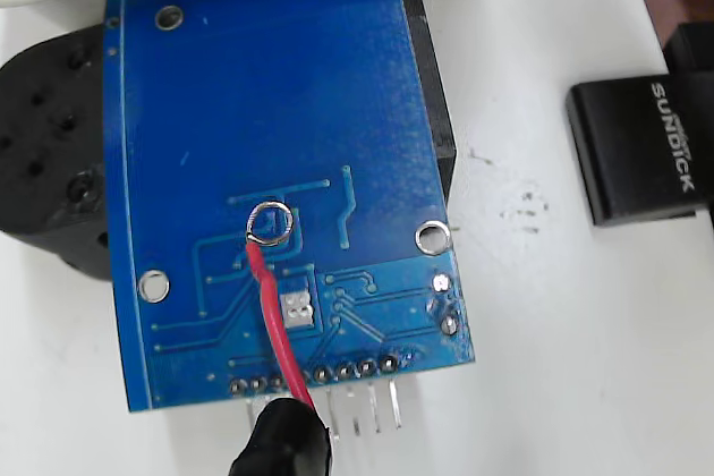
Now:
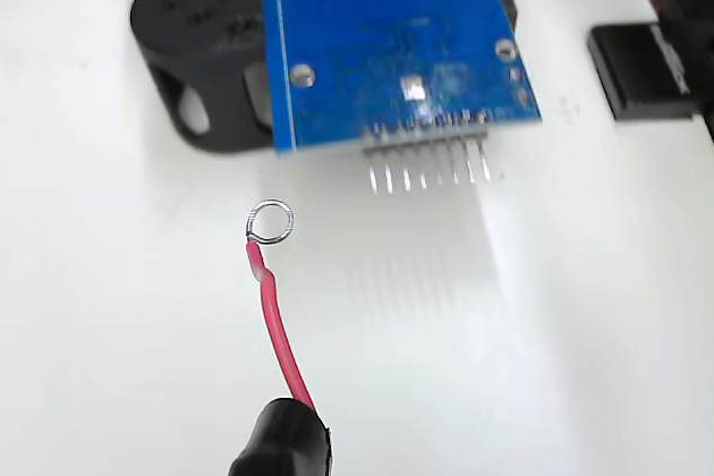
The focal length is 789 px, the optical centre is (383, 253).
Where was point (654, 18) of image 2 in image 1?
[657, 60]
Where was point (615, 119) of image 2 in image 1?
[595, 224]
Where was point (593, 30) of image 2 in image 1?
[575, 89]
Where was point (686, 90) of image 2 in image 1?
[690, 186]
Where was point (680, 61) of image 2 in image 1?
[686, 142]
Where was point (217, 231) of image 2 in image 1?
[107, 383]
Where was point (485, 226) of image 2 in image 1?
[418, 382]
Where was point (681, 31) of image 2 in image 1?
[692, 91]
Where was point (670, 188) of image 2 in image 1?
[656, 318]
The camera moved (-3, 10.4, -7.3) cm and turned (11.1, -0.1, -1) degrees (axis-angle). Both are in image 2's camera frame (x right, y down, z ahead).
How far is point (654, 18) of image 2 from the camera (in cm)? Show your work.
Same point in image 1: (657, 60)
Lens distortion: too large to triangulate
Depth ≈ 36.8 cm
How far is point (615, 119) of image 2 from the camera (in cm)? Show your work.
Same point in image 1: (595, 224)
Lens distortion: too large to triangulate
Depth ≈ 33.7 cm
